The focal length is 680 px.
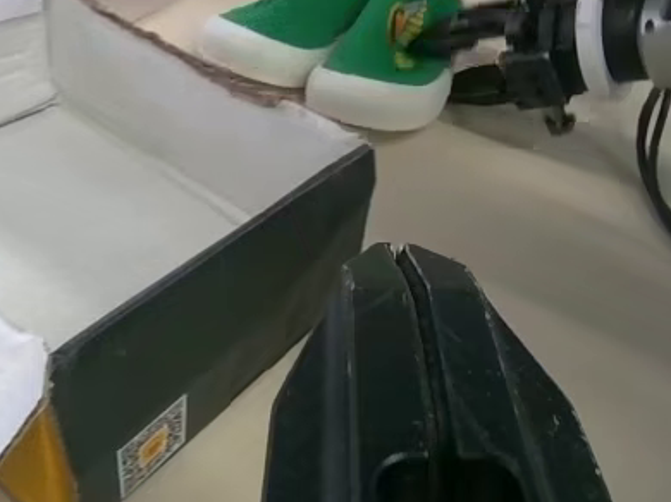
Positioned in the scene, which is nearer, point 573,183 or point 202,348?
point 202,348

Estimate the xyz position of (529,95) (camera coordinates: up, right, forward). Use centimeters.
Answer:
(8.1, 10.0, 35.1)

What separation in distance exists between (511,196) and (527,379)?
268mm

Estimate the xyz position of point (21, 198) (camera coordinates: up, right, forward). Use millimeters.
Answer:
(20, -118, 255)

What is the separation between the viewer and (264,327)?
0.664 feet

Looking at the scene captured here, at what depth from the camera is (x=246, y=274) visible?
0.18m

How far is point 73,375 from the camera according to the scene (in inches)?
5.48

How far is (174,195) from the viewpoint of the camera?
0.27m

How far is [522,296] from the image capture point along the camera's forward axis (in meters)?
0.27

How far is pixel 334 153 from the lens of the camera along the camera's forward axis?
8.90 inches

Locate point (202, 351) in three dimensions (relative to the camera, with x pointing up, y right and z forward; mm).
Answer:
(-26, -35, 179)

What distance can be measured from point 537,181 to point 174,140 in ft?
0.59

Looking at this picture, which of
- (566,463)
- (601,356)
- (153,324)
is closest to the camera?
(566,463)

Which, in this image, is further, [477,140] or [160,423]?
[477,140]

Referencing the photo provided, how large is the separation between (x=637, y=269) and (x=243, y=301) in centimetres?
19.6

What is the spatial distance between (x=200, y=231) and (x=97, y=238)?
37mm

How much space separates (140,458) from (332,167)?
0.311 ft

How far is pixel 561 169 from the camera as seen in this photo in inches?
13.83

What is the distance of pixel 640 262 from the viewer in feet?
1.00

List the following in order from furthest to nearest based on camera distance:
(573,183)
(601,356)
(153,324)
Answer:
(573,183) → (601,356) → (153,324)

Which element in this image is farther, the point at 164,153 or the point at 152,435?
the point at 164,153

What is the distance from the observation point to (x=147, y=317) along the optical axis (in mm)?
152

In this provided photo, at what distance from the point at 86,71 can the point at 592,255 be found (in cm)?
23.2
